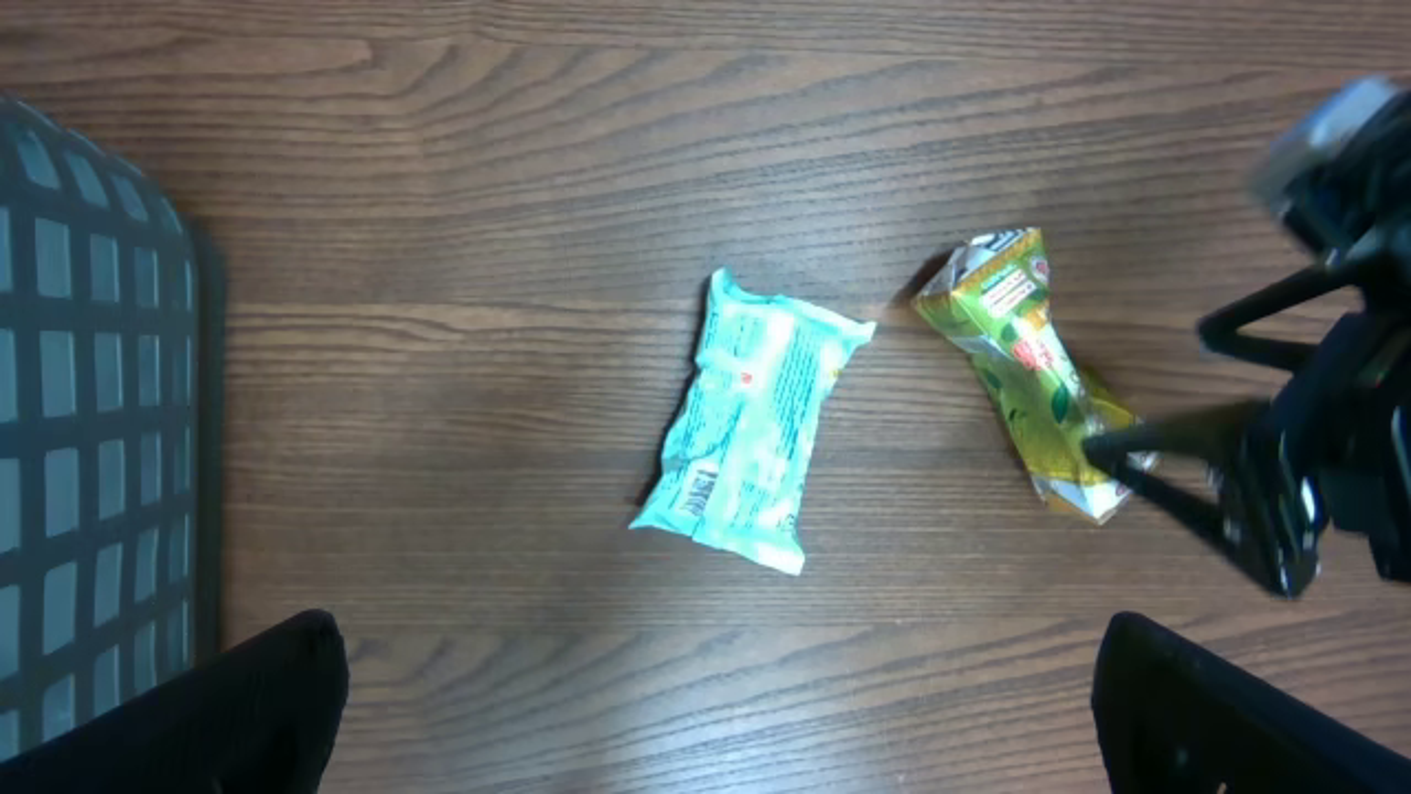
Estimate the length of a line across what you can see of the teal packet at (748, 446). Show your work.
Real span ≈ 12.0 cm
Edges: (716, 545), (796, 300)
Span in pixels = sqrt((796 - 716)^2 + (545 - 300)^2) = 258 px
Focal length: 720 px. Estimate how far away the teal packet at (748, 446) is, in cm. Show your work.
Distance = focal length * real span / span in pixels = 720 * 12.0 / 258 = 33.5 cm
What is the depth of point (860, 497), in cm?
36.1
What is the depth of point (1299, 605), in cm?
38.1
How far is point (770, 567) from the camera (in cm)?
36.0
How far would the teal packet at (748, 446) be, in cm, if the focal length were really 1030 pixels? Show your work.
Distance = focal length * real span / span in pixels = 1030 * 12.0 / 258 = 47.9 cm
